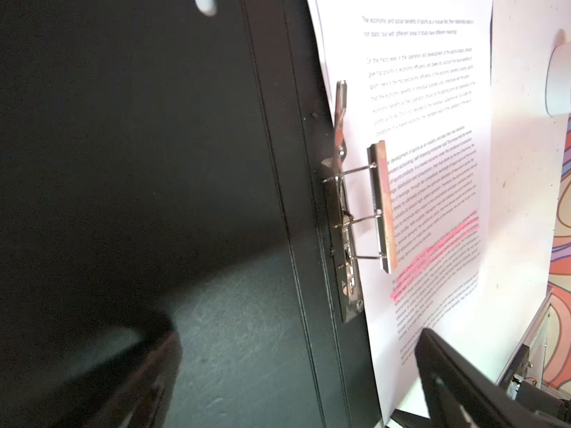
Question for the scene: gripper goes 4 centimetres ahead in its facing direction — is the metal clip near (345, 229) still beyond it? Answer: yes
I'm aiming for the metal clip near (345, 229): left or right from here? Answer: right
